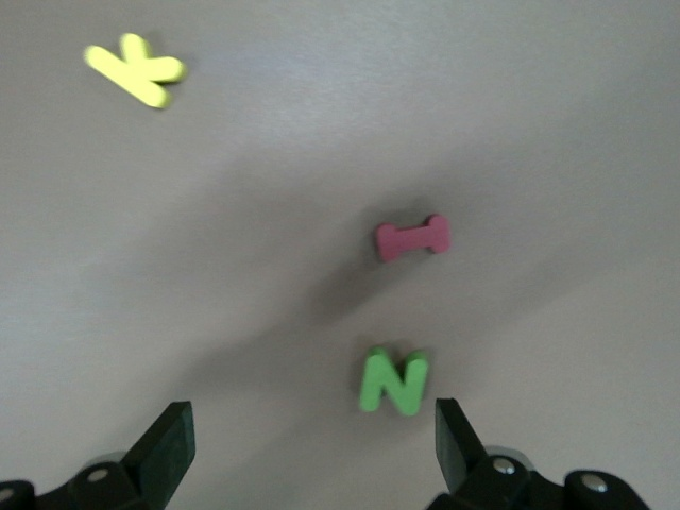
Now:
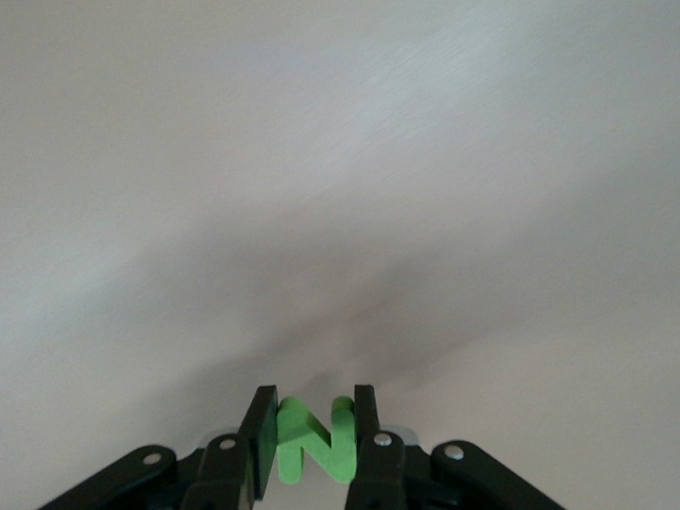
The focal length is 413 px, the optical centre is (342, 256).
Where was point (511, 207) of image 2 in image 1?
[56, 433]
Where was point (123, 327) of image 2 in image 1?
out of view
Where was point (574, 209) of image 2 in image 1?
[111, 428]
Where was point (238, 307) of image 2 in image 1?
out of view
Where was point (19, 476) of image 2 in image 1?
out of view
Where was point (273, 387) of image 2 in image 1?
on the gripper
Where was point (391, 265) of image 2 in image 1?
out of view
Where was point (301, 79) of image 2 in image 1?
out of view
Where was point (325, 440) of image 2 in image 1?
moved
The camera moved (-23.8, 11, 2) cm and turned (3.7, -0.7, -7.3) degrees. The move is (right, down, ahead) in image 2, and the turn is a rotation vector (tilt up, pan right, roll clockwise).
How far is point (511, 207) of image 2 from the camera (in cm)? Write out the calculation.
Same point in image 1: (56, 433)
Lens distortion: small
With the camera's turn undone = (56, 433) rotated by (-3.7, 0.7, 7.3) degrees = (34, 425)
Parallax in x = 34 − 511 = -477 px
Pixels from centre = 34 − 342 = -308 px
Depth = (focal length × move right − pixels from centre × move ahead) / parallax = (413 × (-23.8) − (-308) × 2) / (-477) = (-9829.4 − (-616)) / (-477) = -9213.4 / (-477) = 19.3 cm
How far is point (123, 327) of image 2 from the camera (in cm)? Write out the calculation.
Same point in image 1: out of view, so can't triangulate
Estimated depth ≈ 20.4 cm
